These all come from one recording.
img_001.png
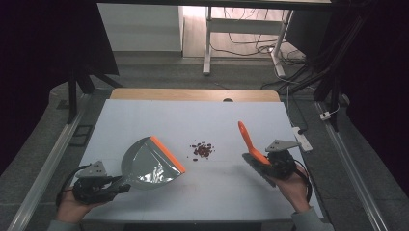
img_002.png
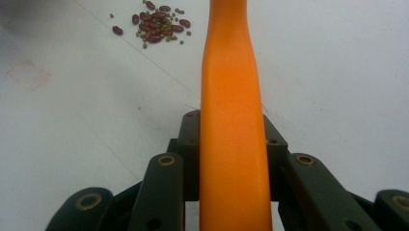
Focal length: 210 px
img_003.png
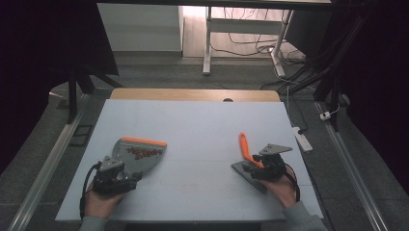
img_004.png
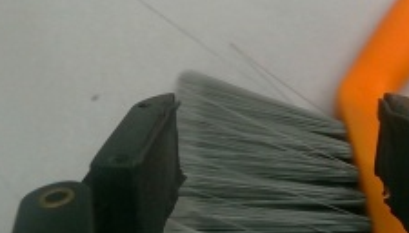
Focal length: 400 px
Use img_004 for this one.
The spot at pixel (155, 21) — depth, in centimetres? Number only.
18.2

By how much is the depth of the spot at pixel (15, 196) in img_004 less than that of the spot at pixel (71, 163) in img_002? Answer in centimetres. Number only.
2.8

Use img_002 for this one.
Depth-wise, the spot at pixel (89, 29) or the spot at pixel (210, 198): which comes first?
spot at pixel (210, 198)

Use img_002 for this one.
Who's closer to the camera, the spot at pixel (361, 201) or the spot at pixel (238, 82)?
spot at pixel (361, 201)

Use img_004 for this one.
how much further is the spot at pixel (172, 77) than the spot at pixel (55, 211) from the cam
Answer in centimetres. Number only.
10.2

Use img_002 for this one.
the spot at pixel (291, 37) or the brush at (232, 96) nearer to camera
brush at (232, 96)

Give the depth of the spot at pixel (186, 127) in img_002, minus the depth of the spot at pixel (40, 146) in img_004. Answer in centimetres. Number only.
-6.8

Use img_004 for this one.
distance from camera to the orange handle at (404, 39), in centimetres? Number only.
15.1

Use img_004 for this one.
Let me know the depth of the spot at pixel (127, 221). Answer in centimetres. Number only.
7.0

